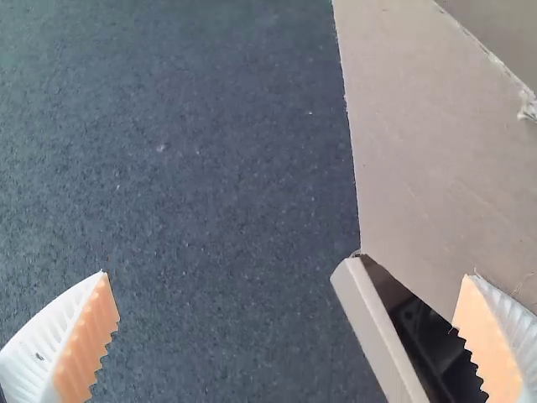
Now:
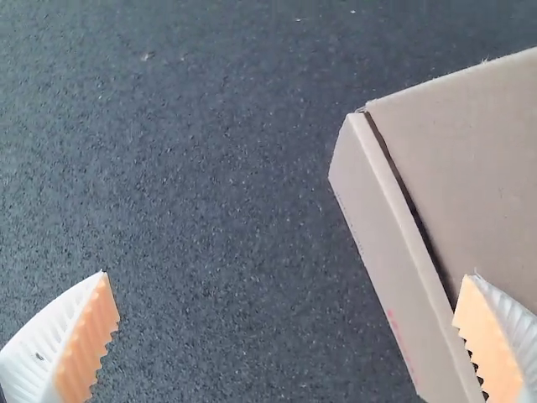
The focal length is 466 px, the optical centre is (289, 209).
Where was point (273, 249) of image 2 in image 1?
[284, 340]
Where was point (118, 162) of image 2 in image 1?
[140, 253]
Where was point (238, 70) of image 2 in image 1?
[252, 167]
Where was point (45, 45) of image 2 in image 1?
[61, 124]
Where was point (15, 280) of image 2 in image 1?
hidden
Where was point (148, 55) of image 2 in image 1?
[164, 146]
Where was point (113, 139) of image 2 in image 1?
[134, 231]
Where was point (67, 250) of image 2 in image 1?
hidden
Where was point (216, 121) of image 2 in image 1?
[231, 218]
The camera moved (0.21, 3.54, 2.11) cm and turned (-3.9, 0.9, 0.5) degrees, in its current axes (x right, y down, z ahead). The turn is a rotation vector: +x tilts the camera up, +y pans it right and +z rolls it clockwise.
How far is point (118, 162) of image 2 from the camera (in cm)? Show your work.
In image 1: (140, 253)
Lens distortion: too large to triangulate
Depth by eye ~ 24.1 cm
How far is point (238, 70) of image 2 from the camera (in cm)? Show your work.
In image 1: (252, 167)
Lens distortion: too large to triangulate
Depth by eye ~ 25.3 cm
